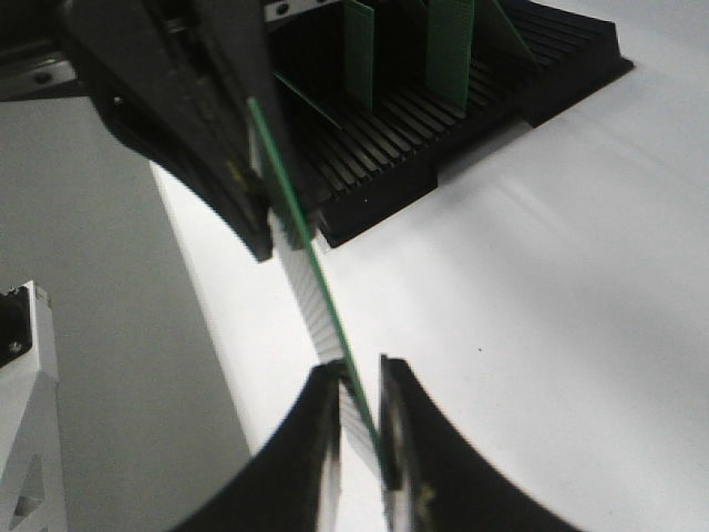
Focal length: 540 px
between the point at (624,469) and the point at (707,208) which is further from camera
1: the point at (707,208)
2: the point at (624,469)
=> 1
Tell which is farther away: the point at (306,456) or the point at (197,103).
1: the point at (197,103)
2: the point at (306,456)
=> 1
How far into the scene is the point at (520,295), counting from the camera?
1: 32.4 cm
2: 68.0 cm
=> 1
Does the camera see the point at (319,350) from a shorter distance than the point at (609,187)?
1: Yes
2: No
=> 1
